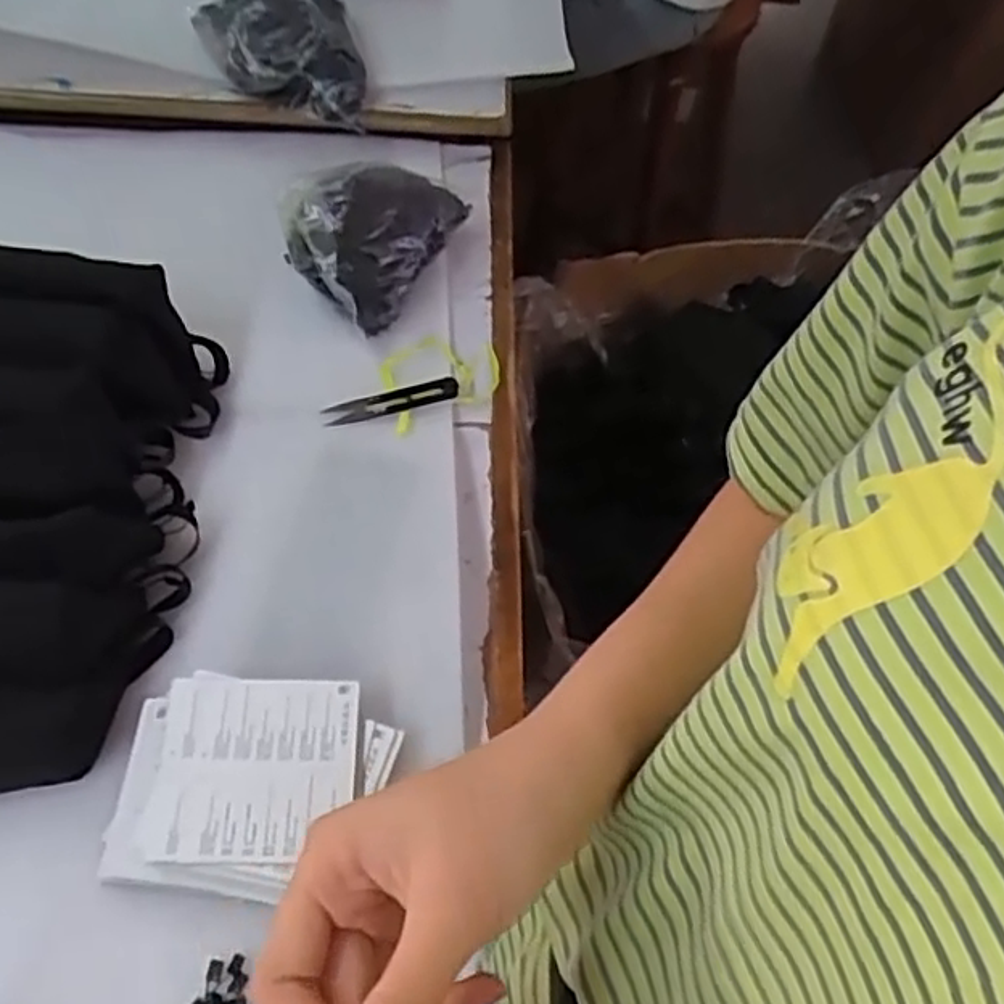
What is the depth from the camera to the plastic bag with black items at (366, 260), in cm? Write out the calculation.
Opposite edges: (453, 192), (358, 329)
Real span across the line of sight ≈ 13.4 cm
Apparent span = √((453 − 358)² + (329 − 192)²) = 167 px
Focal length ≈ 920 px
Depth = focal length × real span / apparent span = 920 × 13.4 / 167 = 73.8 cm
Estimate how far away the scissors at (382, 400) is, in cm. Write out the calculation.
Opposite edges: (324, 415), (459, 381)
Real span across the line of sight ≈ 10.3 cm
Apparent span = √((459 − 324)² + (415 − 381)²) = 139 px
Depth = focal length × real span / apparent span = 920 × 10.3 / 139 = 68.2 cm
